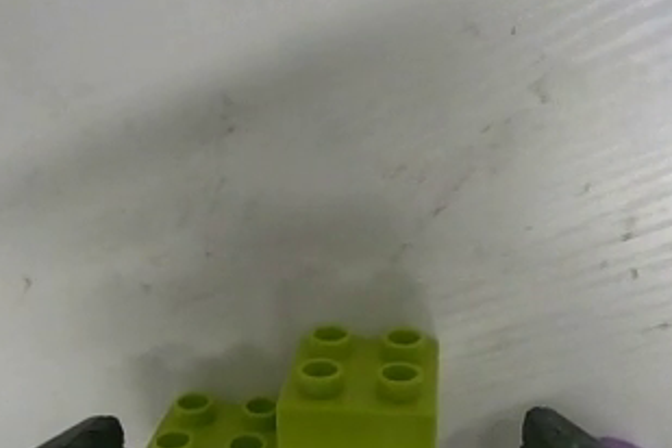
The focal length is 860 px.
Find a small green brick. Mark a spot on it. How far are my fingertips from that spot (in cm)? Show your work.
Where the fingertips would meet: at (321, 430), depth ~ 14.9 cm
Small green brick: at (359, 399), depth ~ 17.0 cm
Ahead = object depth - fingertip depth = 17.0 - 14.9 = 2.1 cm
Right of the fingertips ~ 0.7 cm
Down from the fingertips ~ -0.4 cm
Straight-line distance = sqrt(ahead**2 + right**2 + down**2) = sqrt(2.1**2 + 0.7**2 + (-0.4)**2) = 2.2 cm
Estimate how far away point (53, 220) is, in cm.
19.0
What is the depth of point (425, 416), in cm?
16.5
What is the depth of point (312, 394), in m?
0.17
